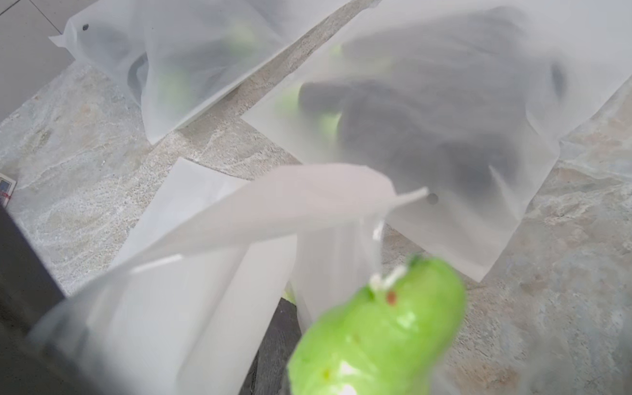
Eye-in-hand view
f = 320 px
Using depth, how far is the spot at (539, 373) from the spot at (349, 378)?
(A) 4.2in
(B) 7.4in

B

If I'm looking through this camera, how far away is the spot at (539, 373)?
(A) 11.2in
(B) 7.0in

B

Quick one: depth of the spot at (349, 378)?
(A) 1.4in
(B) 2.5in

B

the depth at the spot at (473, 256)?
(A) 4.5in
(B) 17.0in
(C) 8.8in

C

